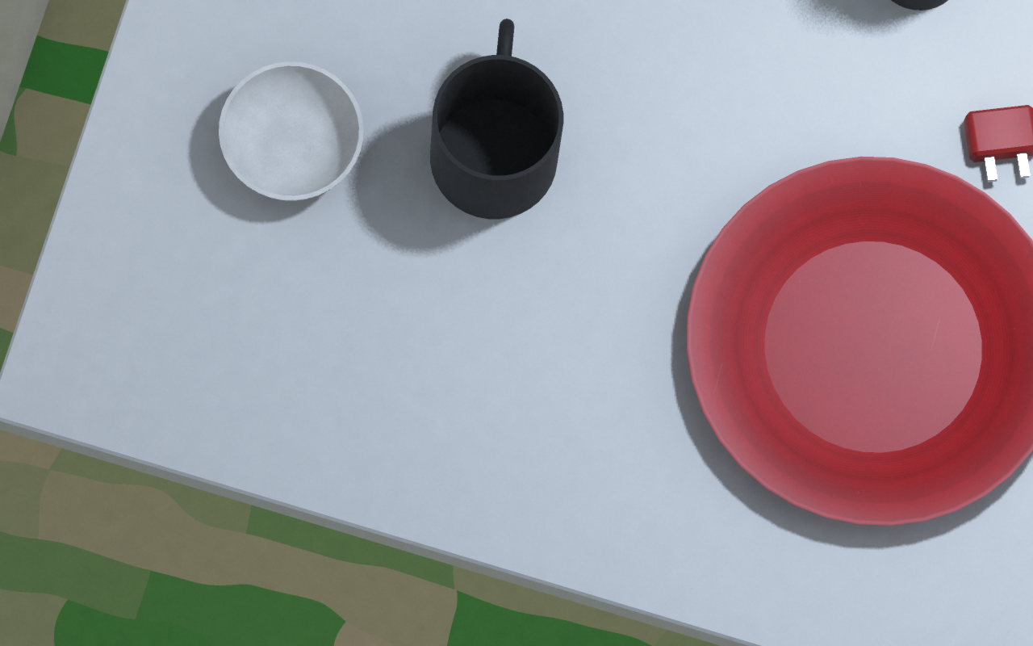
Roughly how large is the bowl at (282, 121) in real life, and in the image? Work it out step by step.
Actual size ~ 9.4 cm
Endpoints: (241, 80), (341, 180)
Apparent size = sqrt((341 - 241)**2 + (180 - 80)**2) = 141 px
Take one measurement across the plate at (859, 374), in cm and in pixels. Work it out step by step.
Actual size ~ 24.8 cm
Endpoints: (859, 157), (859, 523)
Apparent size = 523 - 157 = 366 px
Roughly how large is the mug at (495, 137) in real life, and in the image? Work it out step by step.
Actual size ~ 13.2 cm
Endpoints: (491, 218), (503, 19)
Apparent size = sqrt((503 - 491)**2 + (218 - 19)**2) = 199 px
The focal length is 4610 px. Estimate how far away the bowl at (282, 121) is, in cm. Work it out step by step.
Depth = focal length * actual size / apparent size = 4610 * 9.4 / 141 = 307.3 cm
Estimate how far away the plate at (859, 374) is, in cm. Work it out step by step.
Depth = focal length * actual size / apparent size = 4610 * 24.8 / 366 = 312.4 cm
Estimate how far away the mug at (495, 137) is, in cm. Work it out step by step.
Depth = focal length * actual size / apparent size = 4610 * 13.2 / 199 = 305.8 cm
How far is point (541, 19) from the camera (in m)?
3.096
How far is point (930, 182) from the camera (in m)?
3.056
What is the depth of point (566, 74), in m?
3.087
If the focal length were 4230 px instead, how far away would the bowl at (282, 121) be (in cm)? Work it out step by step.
Depth = focal length * actual size / apparent size = 4230 * 9.4 / 141 = 282.0 cm
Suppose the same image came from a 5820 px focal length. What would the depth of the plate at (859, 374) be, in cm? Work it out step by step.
Depth = focal length * actual size / apparent size = 5820 * 24.8 / 366 = 394.4 cm
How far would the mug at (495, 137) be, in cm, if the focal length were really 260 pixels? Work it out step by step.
Depth = focal length * actual size / apparent size = 260 * 13.2 / 199 = 17.2 cm
